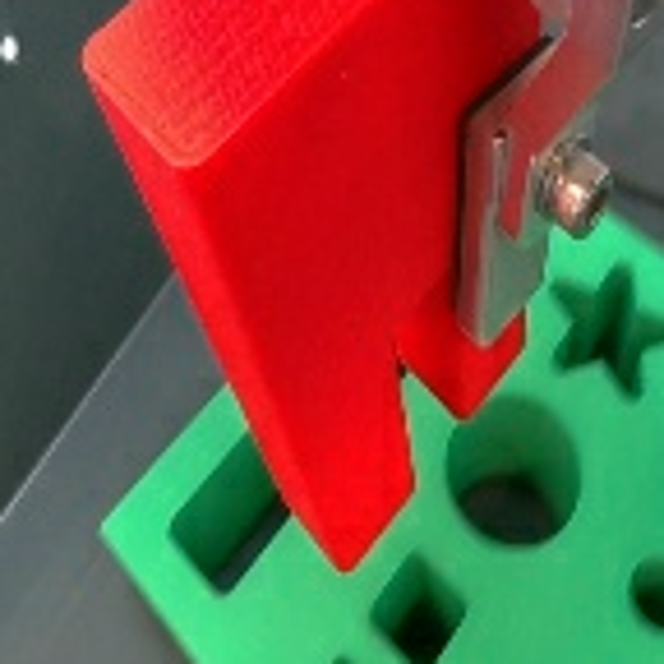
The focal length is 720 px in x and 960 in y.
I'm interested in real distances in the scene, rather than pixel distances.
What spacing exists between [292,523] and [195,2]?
193 mm

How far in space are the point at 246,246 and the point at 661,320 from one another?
0.816 feet

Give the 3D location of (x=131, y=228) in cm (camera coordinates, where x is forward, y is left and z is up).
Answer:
(38.4, 10.2, 4.0)

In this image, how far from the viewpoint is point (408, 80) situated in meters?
0.105

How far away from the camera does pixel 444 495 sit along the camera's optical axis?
10.62 inches

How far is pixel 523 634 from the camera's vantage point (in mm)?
241

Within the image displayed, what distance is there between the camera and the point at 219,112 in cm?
9.2

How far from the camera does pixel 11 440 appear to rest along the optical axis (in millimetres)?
347

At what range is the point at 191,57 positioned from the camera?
3.80 inches

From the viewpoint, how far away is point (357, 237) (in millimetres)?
114

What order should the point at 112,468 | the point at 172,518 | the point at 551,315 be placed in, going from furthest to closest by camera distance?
the point at 112,468
the point at 551,315
the point at 172,518

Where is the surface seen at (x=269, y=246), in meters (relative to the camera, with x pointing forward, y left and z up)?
(0.104, 0.009, 0.009)

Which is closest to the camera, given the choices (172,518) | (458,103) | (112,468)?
(458,103)

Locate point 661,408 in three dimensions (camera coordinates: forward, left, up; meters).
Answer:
(0.275, -0.132, -0.023)

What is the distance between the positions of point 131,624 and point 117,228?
0.150 meters

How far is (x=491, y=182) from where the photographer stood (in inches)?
4.70

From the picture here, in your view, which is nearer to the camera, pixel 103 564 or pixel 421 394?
pixel 421 394

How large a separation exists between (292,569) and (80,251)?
0.175 m

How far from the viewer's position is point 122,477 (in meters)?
0.350

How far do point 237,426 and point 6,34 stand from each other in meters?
0.162

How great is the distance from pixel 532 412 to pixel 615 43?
0.196 meters

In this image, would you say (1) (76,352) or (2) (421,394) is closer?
(2) (421,394)

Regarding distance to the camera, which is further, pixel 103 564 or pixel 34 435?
pixel 34 435
